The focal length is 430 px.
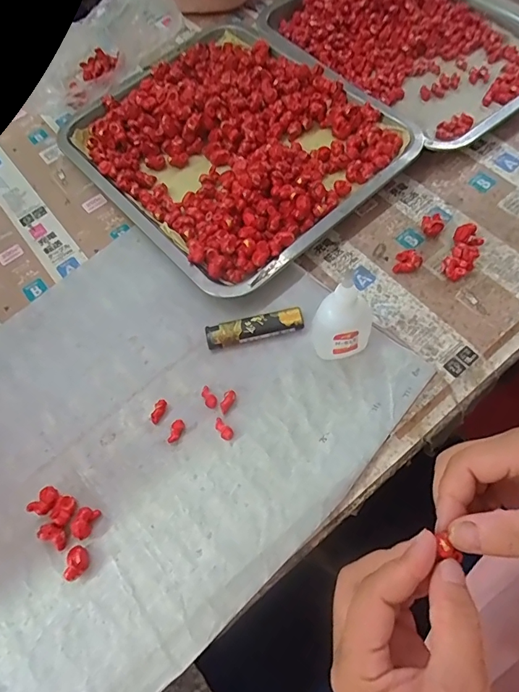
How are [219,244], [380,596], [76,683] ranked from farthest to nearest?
[219,244] > [76,683] > [380,596]

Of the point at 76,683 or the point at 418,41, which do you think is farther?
the point at 418,41

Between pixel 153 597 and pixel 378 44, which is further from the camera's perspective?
pixel 378 44

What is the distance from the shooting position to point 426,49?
478 mm

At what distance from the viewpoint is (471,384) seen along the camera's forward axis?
0.33 meters

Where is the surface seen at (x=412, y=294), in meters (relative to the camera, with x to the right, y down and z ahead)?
(0.129, -0.044, 0.365)

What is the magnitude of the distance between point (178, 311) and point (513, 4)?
1.712ft

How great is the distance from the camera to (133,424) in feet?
1.10

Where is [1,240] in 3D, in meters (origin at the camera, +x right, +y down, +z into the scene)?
(-0.256, -0.105, 0.429)

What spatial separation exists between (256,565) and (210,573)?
0.100 feet

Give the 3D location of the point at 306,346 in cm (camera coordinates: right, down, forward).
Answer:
(3.8, 0.1, 35.1)

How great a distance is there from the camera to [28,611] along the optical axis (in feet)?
0.93

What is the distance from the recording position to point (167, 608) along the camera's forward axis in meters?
0.28

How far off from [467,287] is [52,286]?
369mm

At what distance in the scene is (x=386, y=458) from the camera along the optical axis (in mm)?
316

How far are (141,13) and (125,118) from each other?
11.9 cm

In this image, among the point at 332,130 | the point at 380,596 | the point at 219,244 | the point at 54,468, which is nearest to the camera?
the point at 380,596

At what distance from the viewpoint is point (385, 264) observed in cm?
37.9

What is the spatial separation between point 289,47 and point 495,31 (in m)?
0.23

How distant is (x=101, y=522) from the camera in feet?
1.00

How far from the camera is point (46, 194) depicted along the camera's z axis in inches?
17.78

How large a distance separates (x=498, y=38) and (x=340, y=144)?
0.782ft
